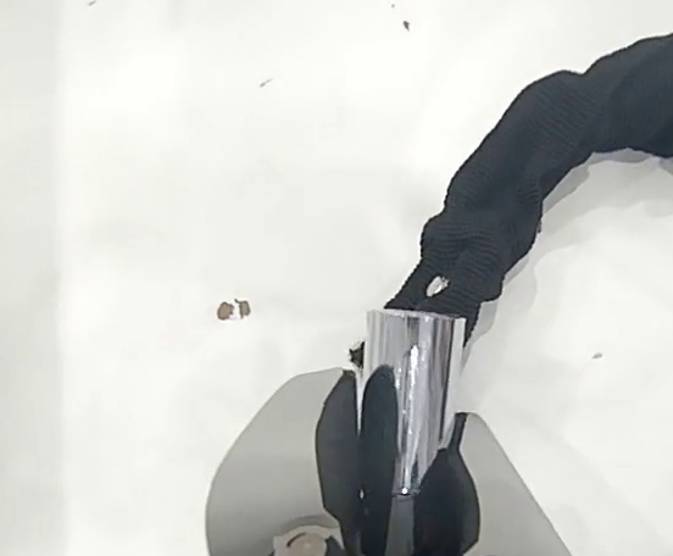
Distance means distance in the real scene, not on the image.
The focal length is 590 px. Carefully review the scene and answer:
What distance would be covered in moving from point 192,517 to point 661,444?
11.7cm

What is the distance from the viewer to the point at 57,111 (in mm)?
215

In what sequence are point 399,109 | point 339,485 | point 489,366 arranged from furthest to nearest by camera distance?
point 399,109 > point 489,366 > point 339,485

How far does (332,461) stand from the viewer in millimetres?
99

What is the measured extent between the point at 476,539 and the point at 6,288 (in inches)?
6.30

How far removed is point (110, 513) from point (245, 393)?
4.7 cm

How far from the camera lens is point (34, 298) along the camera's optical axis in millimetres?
183

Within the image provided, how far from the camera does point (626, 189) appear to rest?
0.160m

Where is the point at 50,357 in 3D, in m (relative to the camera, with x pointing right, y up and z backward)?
(-0.080, -0.022, -0.172)

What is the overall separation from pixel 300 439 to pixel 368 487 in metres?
0.018

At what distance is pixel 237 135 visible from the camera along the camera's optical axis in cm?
19.5

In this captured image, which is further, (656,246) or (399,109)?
(399,109)

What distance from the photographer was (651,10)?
0.613ft

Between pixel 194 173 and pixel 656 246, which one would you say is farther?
pixel 194 173

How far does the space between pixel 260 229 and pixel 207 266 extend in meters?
0.018

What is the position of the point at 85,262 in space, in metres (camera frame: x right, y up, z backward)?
(-0.073, 0.004, -0.185)

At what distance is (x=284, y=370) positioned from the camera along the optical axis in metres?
0.156

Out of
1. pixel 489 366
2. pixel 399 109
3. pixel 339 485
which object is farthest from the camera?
pixel 399 109

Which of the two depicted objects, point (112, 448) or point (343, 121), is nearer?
point (112, 448)

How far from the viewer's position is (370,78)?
19.5 cm

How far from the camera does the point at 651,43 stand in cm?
15.3

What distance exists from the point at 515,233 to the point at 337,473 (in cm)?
7.5

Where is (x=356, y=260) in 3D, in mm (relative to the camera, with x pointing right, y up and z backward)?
(6, 5, -167)
